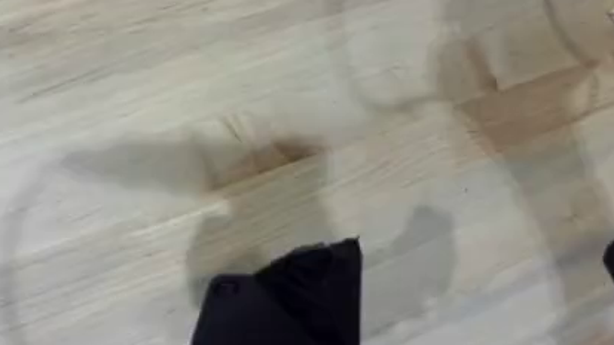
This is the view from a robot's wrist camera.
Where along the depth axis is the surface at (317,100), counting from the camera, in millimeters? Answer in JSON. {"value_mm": 397}
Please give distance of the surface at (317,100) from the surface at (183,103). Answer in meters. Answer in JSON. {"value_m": 0.092}
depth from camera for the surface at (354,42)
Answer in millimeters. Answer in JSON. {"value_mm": 405}
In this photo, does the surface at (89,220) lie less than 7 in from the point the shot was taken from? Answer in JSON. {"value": false}
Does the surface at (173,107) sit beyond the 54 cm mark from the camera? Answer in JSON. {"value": false}
